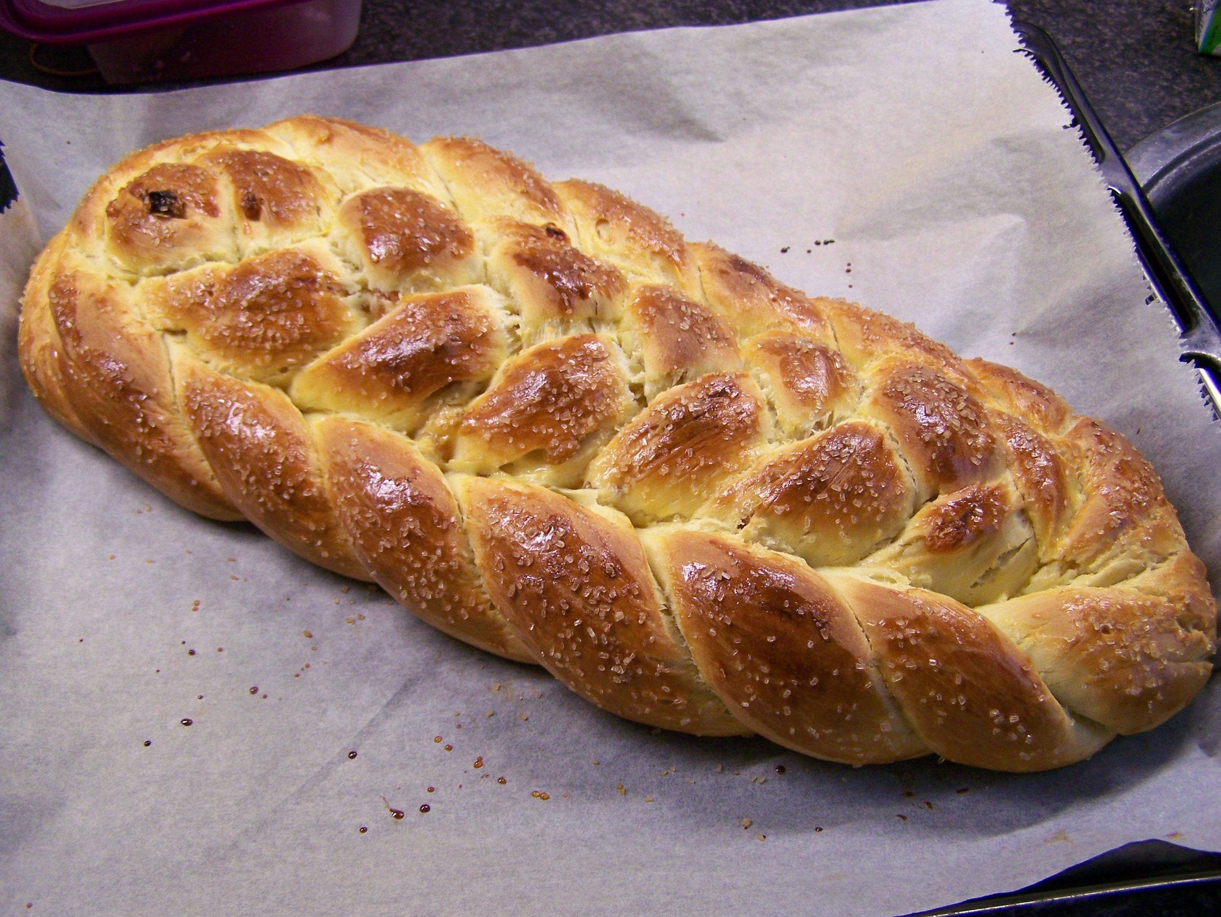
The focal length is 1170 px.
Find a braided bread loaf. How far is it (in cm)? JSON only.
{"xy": [618, 450], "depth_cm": 33.5}
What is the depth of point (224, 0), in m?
0.464
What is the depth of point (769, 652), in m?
0.316
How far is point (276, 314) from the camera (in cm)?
35.3
